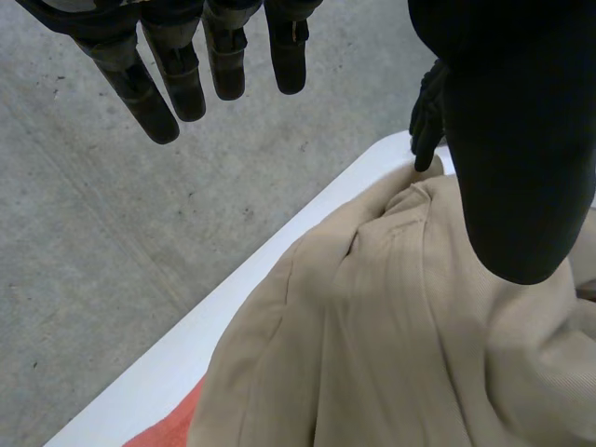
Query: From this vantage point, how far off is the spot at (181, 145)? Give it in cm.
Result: Roughly 66.9 centimeters.
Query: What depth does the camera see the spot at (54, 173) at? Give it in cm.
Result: Roughly 55.3 centimeters.
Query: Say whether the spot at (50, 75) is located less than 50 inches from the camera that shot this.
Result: Yes.
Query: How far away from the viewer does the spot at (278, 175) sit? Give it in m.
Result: Roughly 0.792 meters.
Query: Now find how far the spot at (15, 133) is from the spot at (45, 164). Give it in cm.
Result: Roughly 5.4 centimeters.
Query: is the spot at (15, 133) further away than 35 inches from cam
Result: No.
